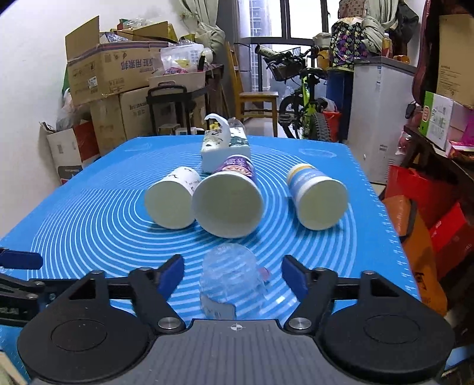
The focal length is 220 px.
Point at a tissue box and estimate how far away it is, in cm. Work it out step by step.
Pixel: (216, 150)
Edges: (201, 152), (249, 146)
Size in pixels = √((249 − 201)² + (152 − 146)²) = 48 px
Physical size ≈ 8.6 cm
Depth = focal length × physical size / size in pixels = 220 × 8.6 / 48 = 39.4 cm
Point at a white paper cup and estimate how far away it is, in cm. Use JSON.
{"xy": [320, 197], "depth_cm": 24.1}
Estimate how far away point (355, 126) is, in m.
1.448
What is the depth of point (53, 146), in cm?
90.1
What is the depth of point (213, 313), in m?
0.168
